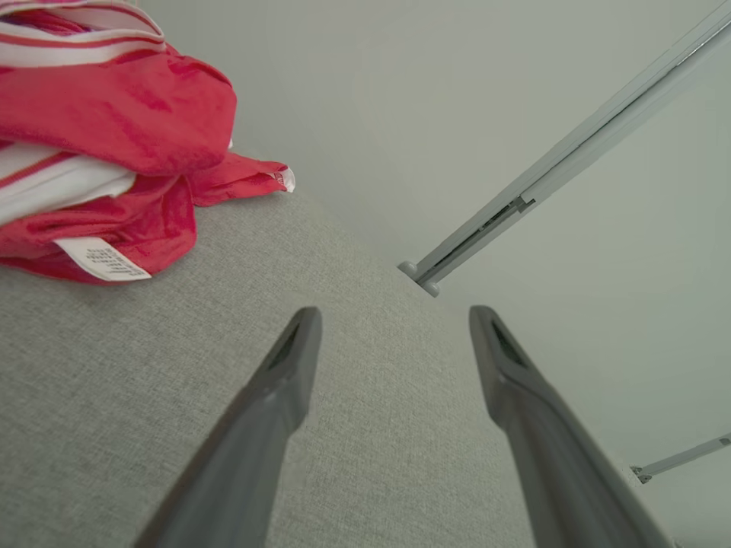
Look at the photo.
Question: How far is the spot at 381,157 from where the picture was taken? [millimeters]
Answer: The camera is 674 mm from the spot at 381,157.

Question: In this picture, how far from the camera is the spot at 682,460? [millimeters]
Answer: About 1025 mm.

Question: Compute the depth of the spot at 245,280 in camera coordinates. [millimeters]
Answer: That's 250 mm.

Question: Am I right that the spot at 595,34 is closer to the camera than the spot at 668,383, or not? Yes or no?
Answer: yes

Question: Compute the depth of the spot at 592,297 in camera coordinates. [millimeters]
Answer: Roughly 765 mm from the viewpoint.

Question: What's the z-distance of the spot at 719,307 from the camera? [millimeters]
Answer: Maybe 731 mm.

Question: What is the Euclidean distance between the spot at 719,307 and the spot at 245,280? [millimeters]
Answer: Somewhere around 974 mm.

